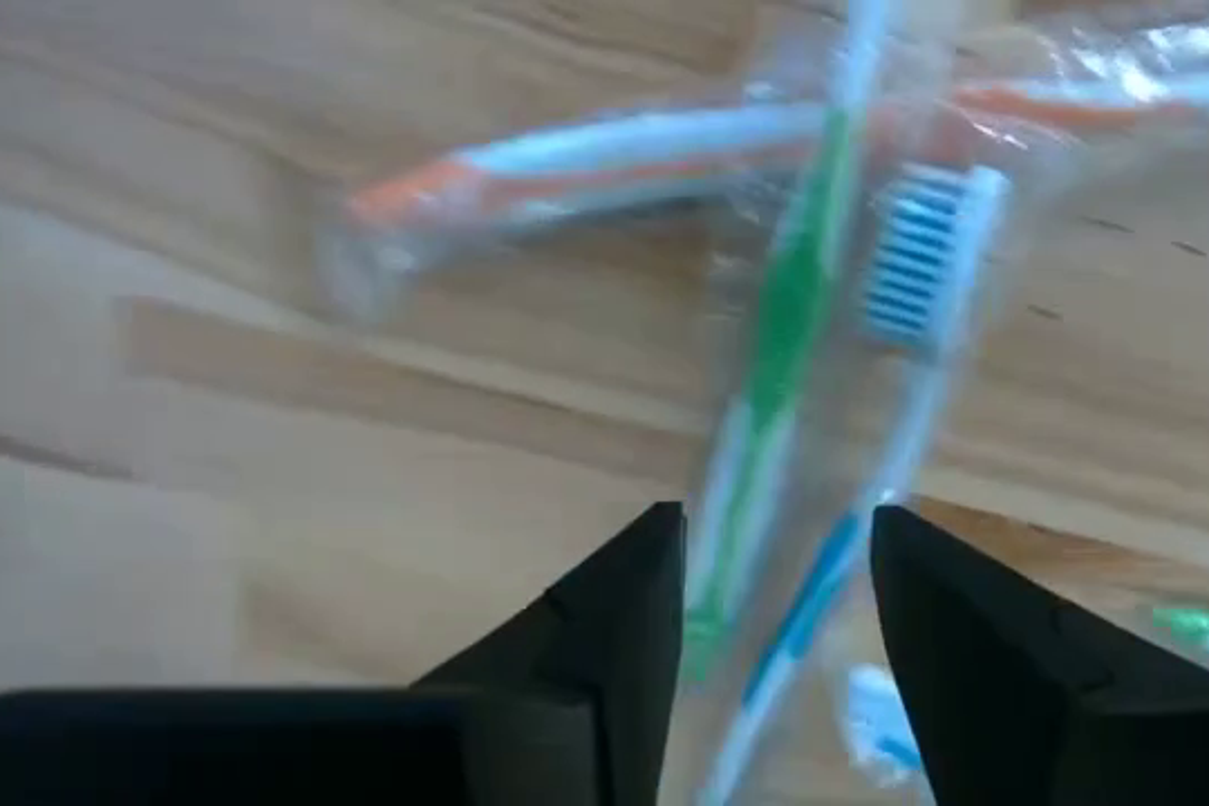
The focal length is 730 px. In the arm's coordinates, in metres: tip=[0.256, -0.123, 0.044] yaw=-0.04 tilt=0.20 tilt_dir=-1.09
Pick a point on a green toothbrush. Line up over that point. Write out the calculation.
Green toothbrush: pixel (733, 516)
Going straight down, the gripper lands at: (742, 410)
Error right in the picture ~ -0.002 m
Error up in the picture ~ -0.025 m
Picture right, in the arm's axes = (cos(yaw), sin(yaw)) = (cos(-0.04), sin(-0.04)) = (0.999, -0.040)
Picture up, in the arm's axes = (-sin(yaw), cos(yaw)) = (0.040, 0.999)
Move = error right * picture right + error up * picture up = -0.002 * (0.999, -0.040) + (-0.025) * (0.040, 0.999) = (-0.003, -0.025) m
Target = tip + move = (0.256, -0.123) + (-0.003, -0.025) = (0.253, -0.148) m
Distance to move = sqrt((-0.003)**2 + (-0.025)**2) = 0.025 m
Already lined up (within 0.02 m)? 0.025 >= 0.02, so no
